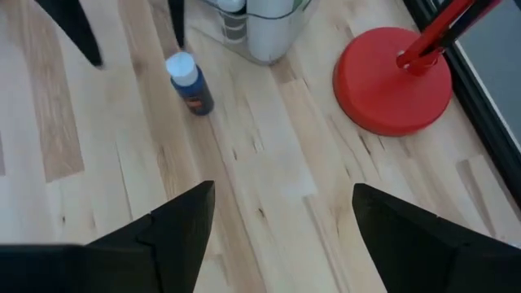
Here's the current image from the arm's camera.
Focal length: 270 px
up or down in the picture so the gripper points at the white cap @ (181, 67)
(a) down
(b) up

b

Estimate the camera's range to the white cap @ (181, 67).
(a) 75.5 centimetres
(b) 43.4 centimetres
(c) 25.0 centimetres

c

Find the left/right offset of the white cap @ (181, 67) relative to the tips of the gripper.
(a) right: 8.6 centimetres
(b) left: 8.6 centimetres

b

